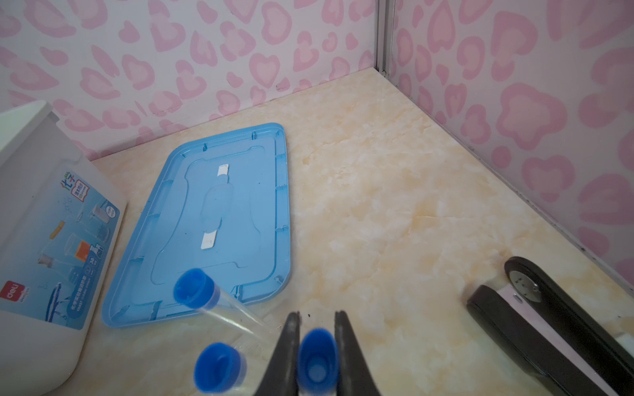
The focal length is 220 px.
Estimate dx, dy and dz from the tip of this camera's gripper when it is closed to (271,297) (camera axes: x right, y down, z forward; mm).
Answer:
(-49, 56, 160)

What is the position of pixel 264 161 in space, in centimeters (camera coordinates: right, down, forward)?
(-9.3, -6.3, 40.5)

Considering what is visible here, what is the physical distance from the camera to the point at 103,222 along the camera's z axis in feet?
1.107

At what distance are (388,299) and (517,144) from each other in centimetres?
29.7

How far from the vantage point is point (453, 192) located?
11.93 inches

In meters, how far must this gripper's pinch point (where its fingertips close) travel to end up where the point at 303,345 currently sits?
0.020

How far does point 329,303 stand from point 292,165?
227 mm

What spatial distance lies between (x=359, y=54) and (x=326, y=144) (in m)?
0.314

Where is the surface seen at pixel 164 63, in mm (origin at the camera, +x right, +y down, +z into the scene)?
(-324, -274, 478)

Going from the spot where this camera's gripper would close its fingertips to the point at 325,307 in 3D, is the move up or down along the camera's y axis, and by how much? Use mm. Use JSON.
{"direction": "down", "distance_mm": 63}

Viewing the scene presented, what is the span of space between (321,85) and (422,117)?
0.262 m

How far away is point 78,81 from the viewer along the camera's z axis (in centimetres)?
46.0

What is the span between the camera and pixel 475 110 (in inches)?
14.88

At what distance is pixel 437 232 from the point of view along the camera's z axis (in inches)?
10.80

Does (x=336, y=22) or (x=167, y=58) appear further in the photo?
(x=336, y=22)

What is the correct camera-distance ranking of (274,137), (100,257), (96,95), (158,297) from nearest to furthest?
(158,297) → (100,257) → (274,137) → (96,95)

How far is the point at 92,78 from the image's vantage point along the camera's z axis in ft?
1.520

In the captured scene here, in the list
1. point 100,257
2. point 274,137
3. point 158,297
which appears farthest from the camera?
point 274,137

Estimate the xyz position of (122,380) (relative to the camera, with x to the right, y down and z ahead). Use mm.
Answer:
(-207, 183, 238)

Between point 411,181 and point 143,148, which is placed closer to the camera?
point 411,181

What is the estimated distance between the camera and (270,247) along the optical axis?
29.7cm

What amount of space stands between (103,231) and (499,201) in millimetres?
558

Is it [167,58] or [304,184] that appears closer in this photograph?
[304,184]

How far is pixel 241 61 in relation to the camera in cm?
51.4

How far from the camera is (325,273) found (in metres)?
0.269

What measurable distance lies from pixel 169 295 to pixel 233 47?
47.8 cm

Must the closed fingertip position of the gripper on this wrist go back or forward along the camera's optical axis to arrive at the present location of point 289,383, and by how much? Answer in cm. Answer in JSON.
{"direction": "back", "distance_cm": 3.3}
